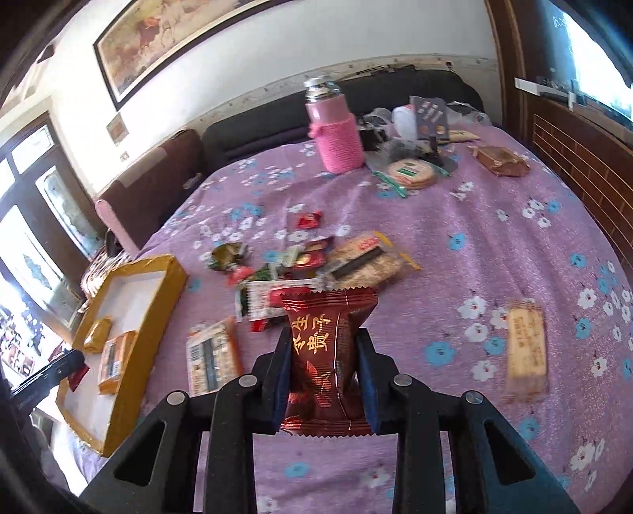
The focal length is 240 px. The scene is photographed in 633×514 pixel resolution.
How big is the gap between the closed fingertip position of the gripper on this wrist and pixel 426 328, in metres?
0.112

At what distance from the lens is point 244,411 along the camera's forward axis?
0.064 m

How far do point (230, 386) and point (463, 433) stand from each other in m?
0.078

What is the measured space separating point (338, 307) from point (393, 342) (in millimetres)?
108

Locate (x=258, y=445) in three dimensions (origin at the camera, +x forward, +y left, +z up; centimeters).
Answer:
(16.1, 5.4, -14.4)

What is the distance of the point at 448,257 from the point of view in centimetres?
23.7

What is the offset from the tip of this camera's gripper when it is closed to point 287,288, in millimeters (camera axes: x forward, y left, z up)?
(101, 35, 21)

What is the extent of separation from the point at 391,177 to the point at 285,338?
0.324m

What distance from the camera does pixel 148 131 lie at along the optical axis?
5.006 feet

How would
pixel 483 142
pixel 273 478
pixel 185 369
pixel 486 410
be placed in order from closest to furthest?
pixel 486 410
pixel 273 478
pixel 185 369
pixel 483 142

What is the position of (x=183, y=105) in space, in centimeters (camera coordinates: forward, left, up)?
(138.2, 113.1, 134.9)

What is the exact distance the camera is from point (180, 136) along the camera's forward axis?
139.7cm

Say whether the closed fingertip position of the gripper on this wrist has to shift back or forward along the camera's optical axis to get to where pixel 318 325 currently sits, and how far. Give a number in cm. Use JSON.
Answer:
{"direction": "back", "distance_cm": 2.0}

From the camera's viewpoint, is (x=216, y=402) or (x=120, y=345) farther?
(x=120, y=345)

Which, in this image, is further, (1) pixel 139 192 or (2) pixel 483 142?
(1) pixel 139 192

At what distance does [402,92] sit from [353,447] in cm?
156.7

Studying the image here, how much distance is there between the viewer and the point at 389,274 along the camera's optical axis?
225mm

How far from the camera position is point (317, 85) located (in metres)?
0.314

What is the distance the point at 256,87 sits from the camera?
1307 mm

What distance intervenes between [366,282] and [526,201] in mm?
273

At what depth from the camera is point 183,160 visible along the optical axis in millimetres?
1431

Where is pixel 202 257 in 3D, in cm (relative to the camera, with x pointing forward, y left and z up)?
(37.3, 20.2, 2.5)

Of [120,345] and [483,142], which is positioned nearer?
[120,345]

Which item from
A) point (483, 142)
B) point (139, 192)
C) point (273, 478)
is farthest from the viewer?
point (139, 192)

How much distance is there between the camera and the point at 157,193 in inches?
48.98

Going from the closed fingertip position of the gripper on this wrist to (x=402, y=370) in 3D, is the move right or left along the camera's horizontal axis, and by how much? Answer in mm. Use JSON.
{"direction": "right", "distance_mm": 63}

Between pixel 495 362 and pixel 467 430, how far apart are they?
14.4cm
